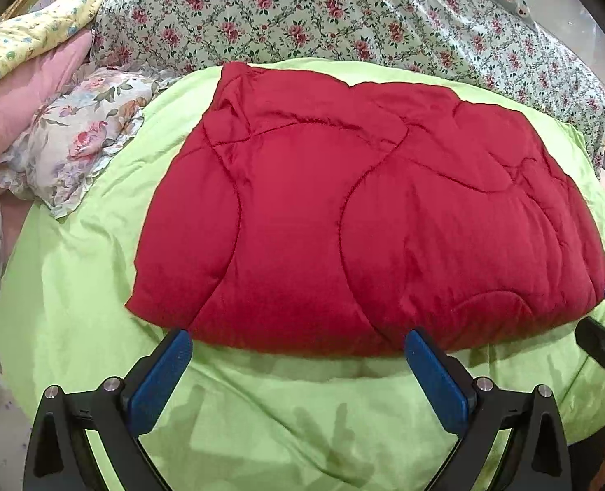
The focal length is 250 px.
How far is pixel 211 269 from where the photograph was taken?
139mm

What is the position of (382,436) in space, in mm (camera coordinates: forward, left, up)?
(149, -63, -146)

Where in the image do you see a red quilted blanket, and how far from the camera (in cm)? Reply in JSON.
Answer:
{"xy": [351, 216], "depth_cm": 14.1}

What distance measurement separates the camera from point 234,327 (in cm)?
14.2

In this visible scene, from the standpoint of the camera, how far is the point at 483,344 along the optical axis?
0.151 meters

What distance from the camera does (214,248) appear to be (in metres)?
0.141

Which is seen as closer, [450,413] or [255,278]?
[450,413]

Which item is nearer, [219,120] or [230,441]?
[230,441]

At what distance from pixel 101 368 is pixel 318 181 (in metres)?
0.250

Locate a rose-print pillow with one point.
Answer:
[75, 143]

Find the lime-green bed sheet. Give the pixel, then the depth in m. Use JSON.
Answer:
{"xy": [268, 431], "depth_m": 0.153}

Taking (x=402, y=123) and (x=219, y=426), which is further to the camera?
(x=402, y=123)

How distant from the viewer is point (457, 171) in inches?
6.17

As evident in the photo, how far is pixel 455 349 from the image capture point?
0.155 meters

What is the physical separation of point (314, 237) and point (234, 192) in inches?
2.30

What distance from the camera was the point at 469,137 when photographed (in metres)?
0.187

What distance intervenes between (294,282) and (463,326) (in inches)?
4.37

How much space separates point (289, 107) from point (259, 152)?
6.8 centimetres

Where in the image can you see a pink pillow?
(17,110)

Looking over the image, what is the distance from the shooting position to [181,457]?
13.1 cm

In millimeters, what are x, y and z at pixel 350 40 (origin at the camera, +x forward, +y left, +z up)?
(414, -104, 444)
